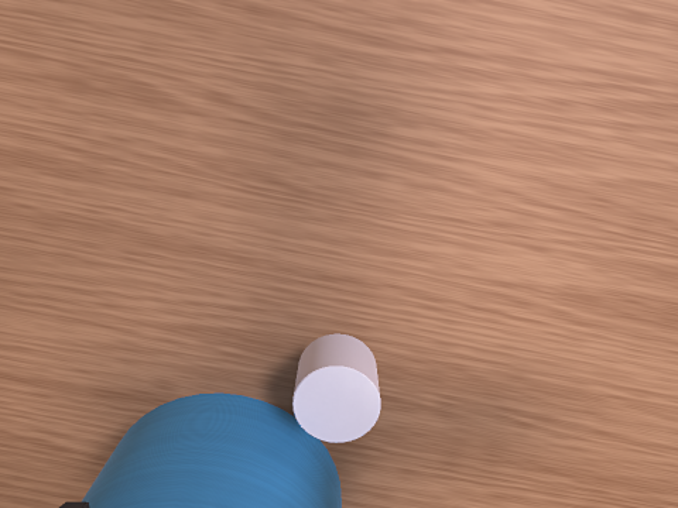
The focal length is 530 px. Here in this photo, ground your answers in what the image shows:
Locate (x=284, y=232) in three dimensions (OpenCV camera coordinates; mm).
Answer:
(-18, -7, 172)

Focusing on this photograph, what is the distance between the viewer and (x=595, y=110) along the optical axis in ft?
0.526

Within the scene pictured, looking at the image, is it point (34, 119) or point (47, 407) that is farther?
point (47, 407)

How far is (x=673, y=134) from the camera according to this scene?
6.39 inches

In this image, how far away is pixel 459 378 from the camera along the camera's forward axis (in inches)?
7.39

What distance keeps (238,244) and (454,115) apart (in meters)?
0.080

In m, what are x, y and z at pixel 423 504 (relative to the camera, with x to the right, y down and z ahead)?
(0.032, 0.097, 0.204)

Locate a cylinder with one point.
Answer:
(336, 388)

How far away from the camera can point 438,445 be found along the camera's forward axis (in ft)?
0.642

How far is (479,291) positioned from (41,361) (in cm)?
15.6

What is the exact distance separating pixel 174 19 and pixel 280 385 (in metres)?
0.125

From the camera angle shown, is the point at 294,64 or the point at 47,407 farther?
the point at 47,407

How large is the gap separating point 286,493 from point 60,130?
5.16 inches

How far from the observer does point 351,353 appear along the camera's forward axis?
0.170 meters

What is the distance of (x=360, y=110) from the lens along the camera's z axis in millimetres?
161

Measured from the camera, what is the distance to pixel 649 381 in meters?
0.187

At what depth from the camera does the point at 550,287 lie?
0.177m
